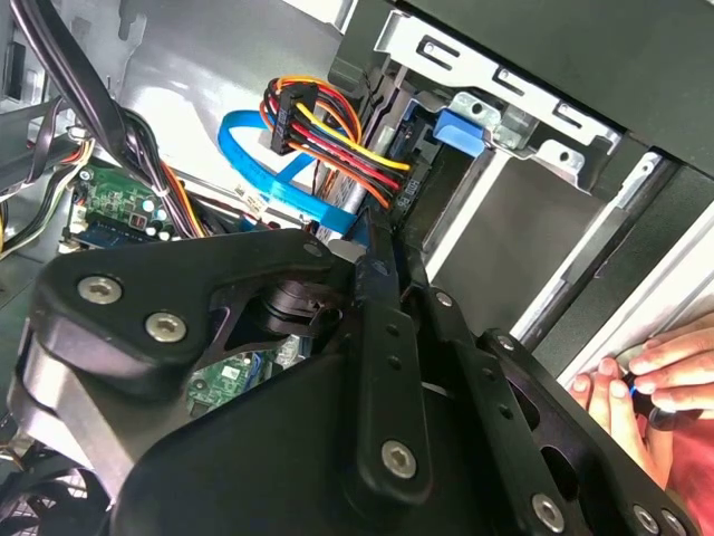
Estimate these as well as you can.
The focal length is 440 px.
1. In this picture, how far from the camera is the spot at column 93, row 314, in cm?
6.7 cm
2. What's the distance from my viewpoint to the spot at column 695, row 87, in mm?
128 mm
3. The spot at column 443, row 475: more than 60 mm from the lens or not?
Yes
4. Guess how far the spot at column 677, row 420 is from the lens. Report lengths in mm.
372 mm
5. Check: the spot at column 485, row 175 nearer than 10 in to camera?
Yes
